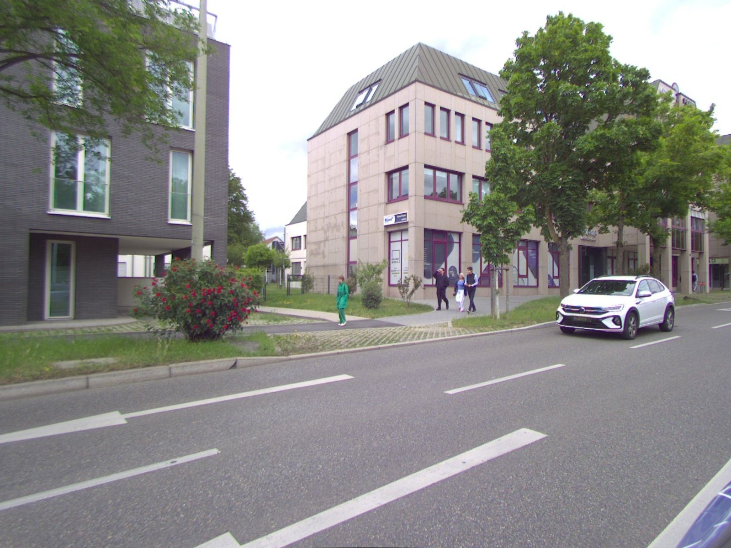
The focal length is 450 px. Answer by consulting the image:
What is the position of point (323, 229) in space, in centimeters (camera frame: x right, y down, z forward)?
(-292, -296, 3138)

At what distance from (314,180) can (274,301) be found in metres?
10.9

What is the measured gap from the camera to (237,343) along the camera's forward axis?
8348 mm

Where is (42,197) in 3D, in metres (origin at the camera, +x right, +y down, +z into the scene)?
(-10.20, -2.31, 14.36)

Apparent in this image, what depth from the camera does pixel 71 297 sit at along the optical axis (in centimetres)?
1618

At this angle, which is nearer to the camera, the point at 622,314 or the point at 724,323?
the point at 622,314

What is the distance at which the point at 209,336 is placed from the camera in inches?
350

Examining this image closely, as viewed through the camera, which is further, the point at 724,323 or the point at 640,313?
the point at 724,323

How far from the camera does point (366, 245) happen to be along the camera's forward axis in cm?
2708

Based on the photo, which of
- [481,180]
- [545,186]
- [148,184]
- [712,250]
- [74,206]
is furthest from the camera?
[712,250]

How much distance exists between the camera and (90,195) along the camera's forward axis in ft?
50.4

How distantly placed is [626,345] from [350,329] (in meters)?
6.77

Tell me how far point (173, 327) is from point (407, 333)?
530 centimetres

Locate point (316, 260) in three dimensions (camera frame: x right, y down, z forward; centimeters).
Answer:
(-344, -88, 3202)

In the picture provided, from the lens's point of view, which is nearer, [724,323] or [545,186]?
[724,323]

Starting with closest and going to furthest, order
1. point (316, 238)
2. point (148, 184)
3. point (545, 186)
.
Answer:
point (148, 184) → point (545, 186) → point (316, 238)

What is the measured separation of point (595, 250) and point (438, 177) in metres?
15.7

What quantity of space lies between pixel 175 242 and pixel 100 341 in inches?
453

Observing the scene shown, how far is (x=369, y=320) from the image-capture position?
15.4 meters

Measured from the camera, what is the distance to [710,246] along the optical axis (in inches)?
1494

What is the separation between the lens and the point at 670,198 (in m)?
24.9

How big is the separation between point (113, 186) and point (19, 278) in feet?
12.9

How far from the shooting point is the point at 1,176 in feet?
45.3
